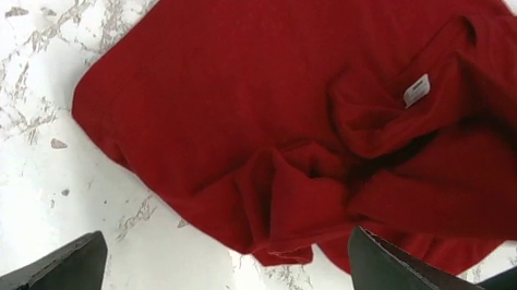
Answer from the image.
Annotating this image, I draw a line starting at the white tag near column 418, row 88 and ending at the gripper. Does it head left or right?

Left

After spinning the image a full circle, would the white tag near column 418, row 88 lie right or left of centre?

Right

